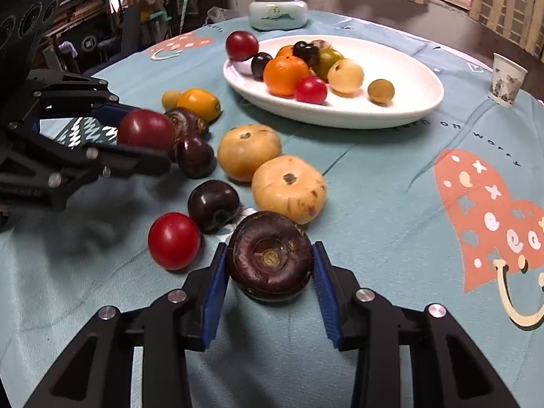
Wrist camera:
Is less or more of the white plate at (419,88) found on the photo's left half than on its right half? less
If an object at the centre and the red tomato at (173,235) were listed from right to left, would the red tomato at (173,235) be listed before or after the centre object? after
